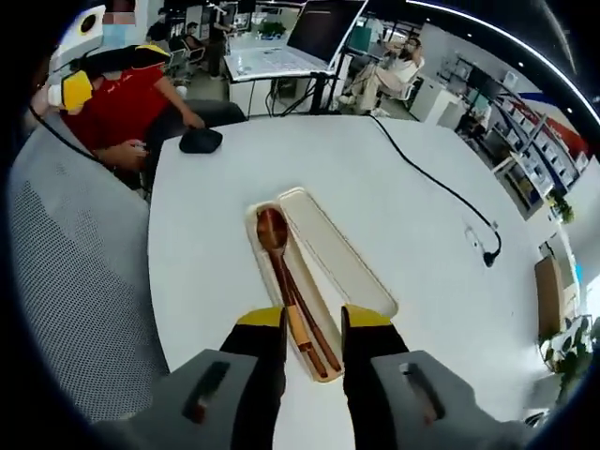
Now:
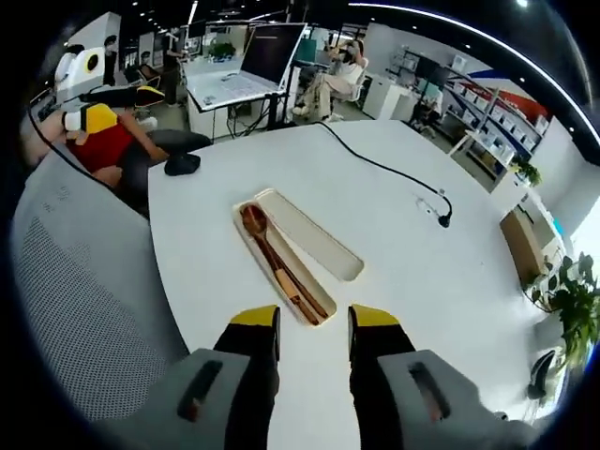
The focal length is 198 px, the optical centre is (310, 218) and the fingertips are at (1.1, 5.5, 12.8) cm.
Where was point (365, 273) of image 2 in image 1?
[397, 317]
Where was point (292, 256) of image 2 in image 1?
[310, 284]
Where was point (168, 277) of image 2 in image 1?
[157, 279]
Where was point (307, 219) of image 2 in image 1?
[339, 236]
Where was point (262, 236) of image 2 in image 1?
[278, 254]
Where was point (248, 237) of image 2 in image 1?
[261, 251]
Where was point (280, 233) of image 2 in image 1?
[301, 251]
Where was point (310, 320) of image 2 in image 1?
[319, 371]
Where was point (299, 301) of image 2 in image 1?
[310, 348]
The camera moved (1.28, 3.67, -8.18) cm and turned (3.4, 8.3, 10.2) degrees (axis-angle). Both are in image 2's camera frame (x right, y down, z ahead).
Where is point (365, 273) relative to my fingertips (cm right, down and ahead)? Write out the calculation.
In image 1: (397, 317)
Lens distortion: too large to triangulate
Depth ≈ 31.7 cm
Right of the camera ≈ 9.3 cm
Down from the camera ≈ 9.3 cm
From the fingertips = (right, down, depth) - fingertips = (9.3, 9.3, 31.7) - (1.1, 5.5, 12.8) = (8.2, 3.8, 18.9) cm
Between the fingers? no
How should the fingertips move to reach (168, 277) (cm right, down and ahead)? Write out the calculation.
In image 1: (157, 279)
Lens distortion: too large to triangulate
Depth ≈ 24.7 cm
Right of the camera ≈ -22.7 cm
Down from the camera ≈ 9.3 cm
From the fingertips = (right, down, depth) - fingertips = (-22.7, 9.3, 24.7) - (1.1, 5.5, 12.8) = (-23.8, 3.8, 11.9) cm
Between the fingers? no
